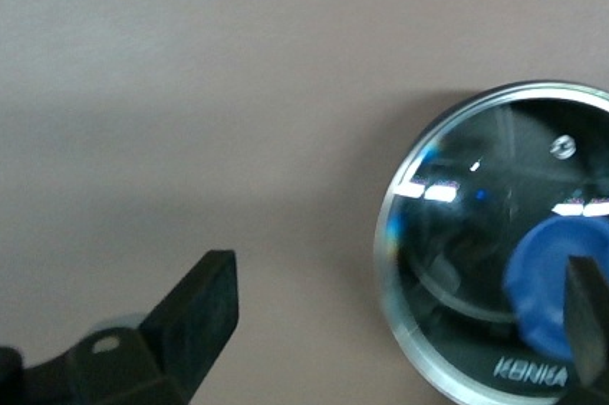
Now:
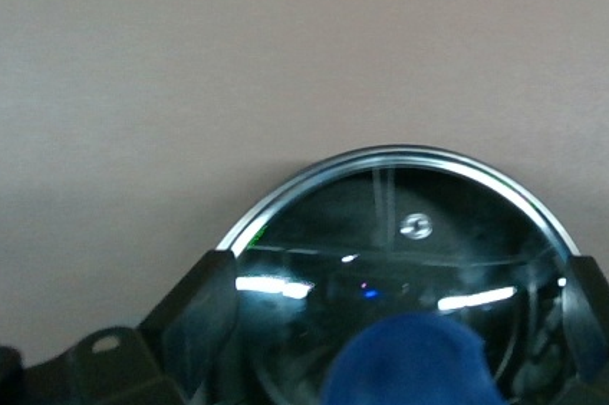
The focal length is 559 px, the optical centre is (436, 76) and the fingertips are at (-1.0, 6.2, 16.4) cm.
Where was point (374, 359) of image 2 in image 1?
[542, 253]
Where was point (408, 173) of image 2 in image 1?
[541, 102]
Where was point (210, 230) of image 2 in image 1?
[376, 148]
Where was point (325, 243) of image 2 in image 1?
[480, 160]
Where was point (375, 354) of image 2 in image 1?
[542, 249]
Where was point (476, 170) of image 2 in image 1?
[605, 101]
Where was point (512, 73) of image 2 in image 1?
out of view
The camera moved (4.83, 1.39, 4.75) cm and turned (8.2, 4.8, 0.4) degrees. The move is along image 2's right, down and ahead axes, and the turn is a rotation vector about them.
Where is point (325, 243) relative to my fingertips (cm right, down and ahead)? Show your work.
Match in image 1: (480, 160)
Lens distortion: small
Corrected for the turn = (480, 160) rotated by (-8.2, -4.8, -0.4) degrees = (435, 244)
Parallax in x = 435 − 325 = 110 px
Pixels from centre = 435 − 436 = -1 px
Depth = (focal length × move right − pixels from centre × move ahead) / parallax = (559 × 4.83 − (-1) × 4.75) / 110 = (2699.97 − (-4.75)) / 110 = 2704.72 / 110 = 24.6 cm
Right of the camera = (x − centre x) × depth / focal length = (325 − 436) × 24.6 / 559 = -4.9 cm
Down from the camera = (y − centre y) × depth / focal length = (243 − 76) × 24.6 / 559 = 7.3 cm
Offset = (right, down, depth) − fingertips = (-4.9, 7.3, 24.6) − (-1.0, 6.2, 16.4) = (-3.9, 1.1, 8.2) cm
Between the fingers? no
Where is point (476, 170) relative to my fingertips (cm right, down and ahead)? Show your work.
Match in image 1: (605, 101)
Lens distortion: small
Corrected for the turn = (605, 101) rotated by (-8.2, -4.8, -0.4) degrees = (558, 180)
Parallax in x = 558 − 476 = 82 px
Pixels from centre = 558 − 436 = 122 px
Depth = (focal length × move right − pixels from centre × move ahead) / parallax = (559 × 4.83 − 122 × 4.75) / 82 = (2699.97 − 579.5) / 82 = 2120.47 / 82 = 25.9 cm
Right of the camera = (x − centre x) × depth / focal length = (476 − 436) × 25.9 / 559 = 1.9 cm
Down from the camera = (y − centre y) × depth / focal length = (170 − 76) × 25.9 / 559 = 4.4 cm
Offset = (right, down, depth) − fingertips = (1.9, 4.4, 25.9) − (-1.0, 6.2, 16.4) = (2.9, -1.8, 9.5) cm
Between the fingers? no
